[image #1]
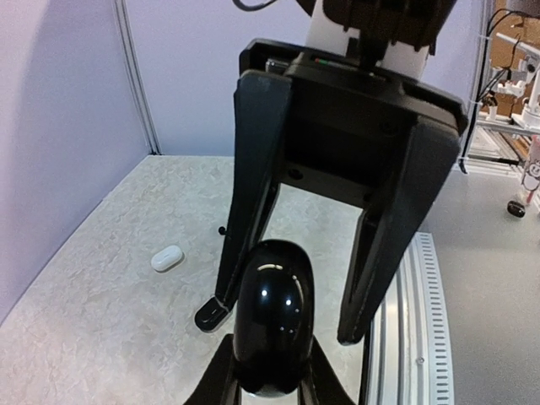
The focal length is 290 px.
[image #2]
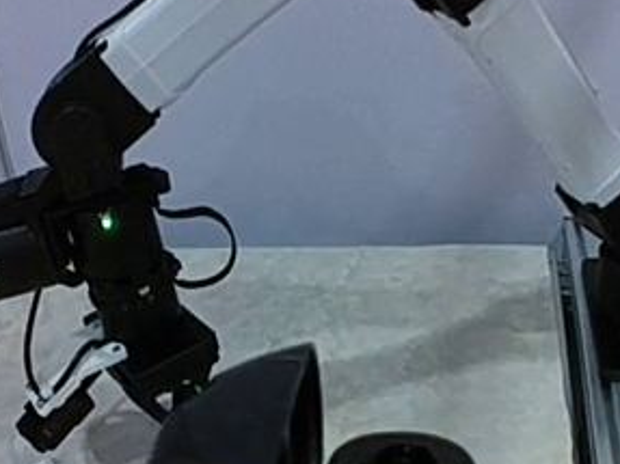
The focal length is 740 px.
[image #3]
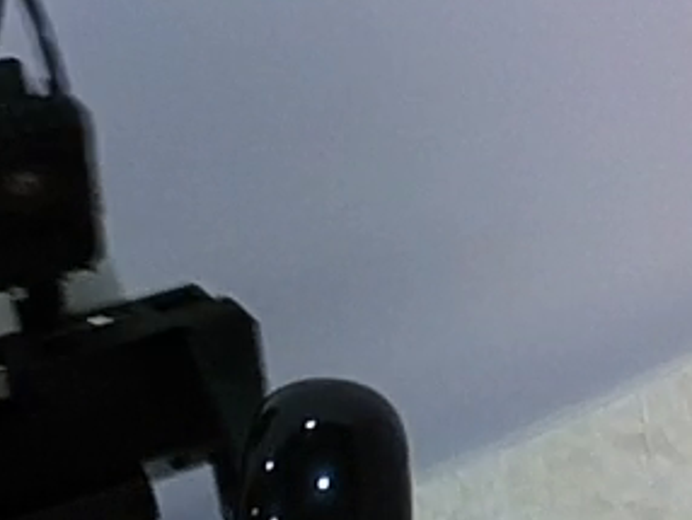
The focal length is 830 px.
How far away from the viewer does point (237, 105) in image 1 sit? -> 0.092 metres
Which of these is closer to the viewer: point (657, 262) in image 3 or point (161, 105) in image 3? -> point (161, 105) in image 3
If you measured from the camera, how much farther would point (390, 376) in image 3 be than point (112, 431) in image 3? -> 0.465 metres
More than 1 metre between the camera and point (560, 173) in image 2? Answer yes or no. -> no
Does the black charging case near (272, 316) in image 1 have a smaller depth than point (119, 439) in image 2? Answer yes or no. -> yes
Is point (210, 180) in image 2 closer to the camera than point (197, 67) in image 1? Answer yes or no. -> no
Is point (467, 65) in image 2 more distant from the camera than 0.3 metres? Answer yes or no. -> yes
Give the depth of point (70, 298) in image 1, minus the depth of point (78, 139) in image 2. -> 0.065 metres
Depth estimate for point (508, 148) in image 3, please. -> 0.649 metres
